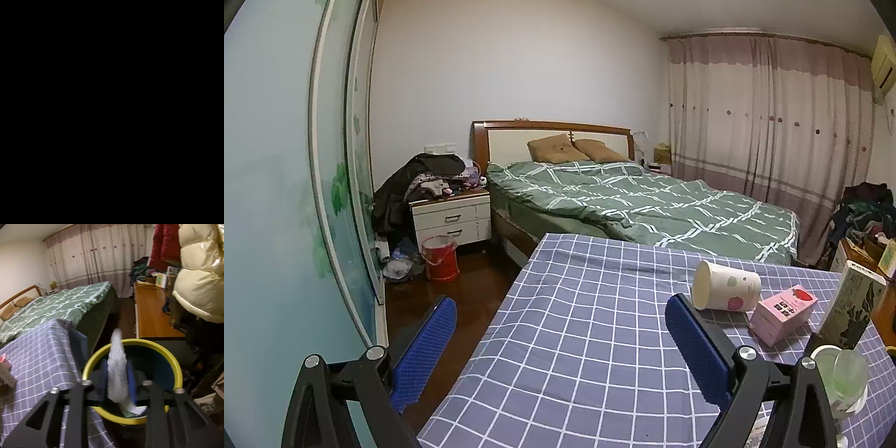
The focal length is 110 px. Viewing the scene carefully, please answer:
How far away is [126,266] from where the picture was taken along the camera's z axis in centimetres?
224.3

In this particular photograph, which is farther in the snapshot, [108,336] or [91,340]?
[108,336]

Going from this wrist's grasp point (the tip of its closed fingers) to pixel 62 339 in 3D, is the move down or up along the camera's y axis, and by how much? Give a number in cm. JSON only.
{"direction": "up", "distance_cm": 2.7}

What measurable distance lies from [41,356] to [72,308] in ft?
2.50

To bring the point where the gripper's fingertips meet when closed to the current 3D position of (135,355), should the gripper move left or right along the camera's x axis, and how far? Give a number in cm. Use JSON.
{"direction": "right", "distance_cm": 6.8}

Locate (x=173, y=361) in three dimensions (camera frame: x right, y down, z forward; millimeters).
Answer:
(157, 64, 231)

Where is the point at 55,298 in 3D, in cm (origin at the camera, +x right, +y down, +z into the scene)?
(-100.7, -65.6, 161.5)

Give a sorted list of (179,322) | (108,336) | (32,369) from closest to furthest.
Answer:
1. (32,369)
2. (179,322)
3. (108,336)

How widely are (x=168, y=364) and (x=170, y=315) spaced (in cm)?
51.3

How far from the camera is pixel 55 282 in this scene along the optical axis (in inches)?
106.58

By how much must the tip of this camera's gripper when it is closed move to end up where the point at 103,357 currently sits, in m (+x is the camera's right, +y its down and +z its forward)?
(-0.030, 0.025, 0.172)

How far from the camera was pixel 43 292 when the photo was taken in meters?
2.55

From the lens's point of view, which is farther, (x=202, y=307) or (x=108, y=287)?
(x=108, y=287)

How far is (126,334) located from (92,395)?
151.3 centimetres

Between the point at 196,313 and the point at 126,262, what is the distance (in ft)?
8.79

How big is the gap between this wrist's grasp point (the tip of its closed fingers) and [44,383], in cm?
17.1

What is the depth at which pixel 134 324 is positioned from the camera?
1.74 m

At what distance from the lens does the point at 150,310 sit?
742 millimetres

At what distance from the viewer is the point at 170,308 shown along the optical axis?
603 millimetres

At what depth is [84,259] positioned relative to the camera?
2.26 m

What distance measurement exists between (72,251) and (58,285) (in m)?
1.16

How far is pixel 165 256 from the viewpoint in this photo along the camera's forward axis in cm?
31.7

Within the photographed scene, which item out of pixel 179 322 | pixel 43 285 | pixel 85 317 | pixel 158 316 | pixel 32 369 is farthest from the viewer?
pixel 43 285

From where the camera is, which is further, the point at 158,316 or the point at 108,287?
the point at 108,287

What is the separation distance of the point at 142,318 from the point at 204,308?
49.2 centimetres

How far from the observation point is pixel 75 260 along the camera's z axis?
2.28m

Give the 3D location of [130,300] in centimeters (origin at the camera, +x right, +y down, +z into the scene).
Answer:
(46.2, -89.5, 257.2)
